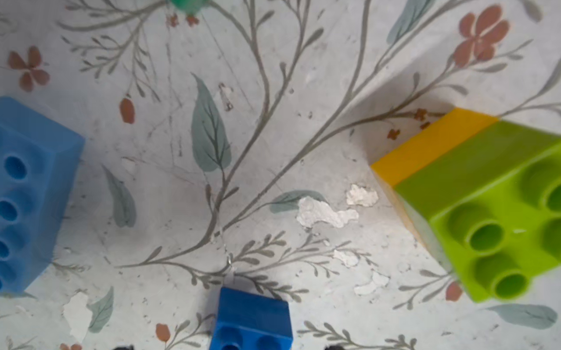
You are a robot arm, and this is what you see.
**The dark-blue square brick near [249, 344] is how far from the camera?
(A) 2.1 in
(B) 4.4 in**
(B) 4.4 in

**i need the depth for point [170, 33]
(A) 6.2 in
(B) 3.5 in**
(B) 3.5 in

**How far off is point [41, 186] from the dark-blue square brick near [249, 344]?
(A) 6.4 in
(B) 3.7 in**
(B) 3.7 in

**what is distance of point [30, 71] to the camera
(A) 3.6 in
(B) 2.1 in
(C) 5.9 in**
(A) 3.6 in

